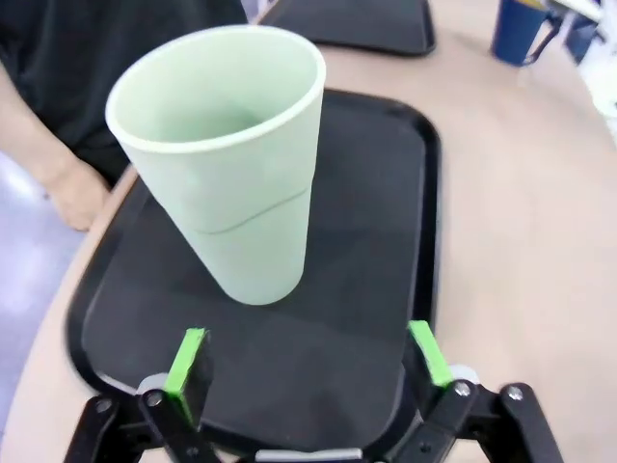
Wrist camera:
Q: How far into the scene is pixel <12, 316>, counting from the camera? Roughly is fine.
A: 43 inches
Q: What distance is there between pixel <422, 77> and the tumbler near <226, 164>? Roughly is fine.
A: 15 inches
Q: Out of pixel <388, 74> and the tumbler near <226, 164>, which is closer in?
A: the tumbler near <226, 164>
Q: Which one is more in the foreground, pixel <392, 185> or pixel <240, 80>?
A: pixel <240, 80>
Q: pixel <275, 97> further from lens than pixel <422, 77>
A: nope
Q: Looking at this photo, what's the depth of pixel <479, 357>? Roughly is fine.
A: 8 inches
